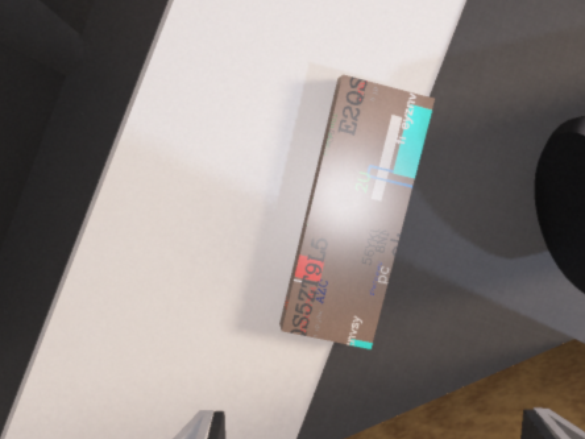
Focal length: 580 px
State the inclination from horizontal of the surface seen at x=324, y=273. 0°
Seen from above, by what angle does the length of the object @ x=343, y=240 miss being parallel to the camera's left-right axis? 77°
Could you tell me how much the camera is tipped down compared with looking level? 81°
